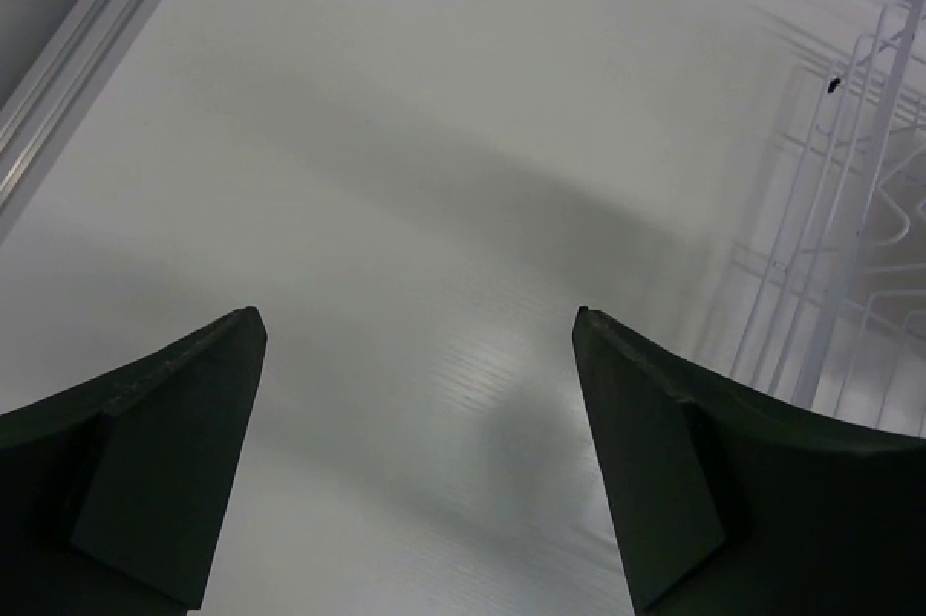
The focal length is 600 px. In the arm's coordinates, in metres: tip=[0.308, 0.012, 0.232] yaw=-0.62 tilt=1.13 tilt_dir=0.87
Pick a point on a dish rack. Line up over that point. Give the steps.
Dish rack: at (831, 309)
Where the gripper would land: (368, 372)
Gap right in the picture ≈ 0.321 m
Gap up in the picture ≈ 0.040 m
Picture right, in the arm's axes = (cos(yaw), sin(yaw)) = (cos(-0.62), sin(-0.62)) = (0.814, -0.581)
Picture up, in the arm's axes = (-sin(yaw), cos(yaw)) = (0.581, 0.814)
Move = gap right × picture right + gap up × picture up = 0.321 × (0.814, -0.581) + 0.040 × (0.581, 0.814) = (0.285, -0.154) m
Goal = tip + move = (0.308, 0.012) + (0.285, -0.154) = (0.593, -0.142) m
Length of the move = √(0.285² + (-0.154)²) = 0.324 m
Lined up to begin with (within 0.02 m)? 0.324 ≥ 0.02, so no
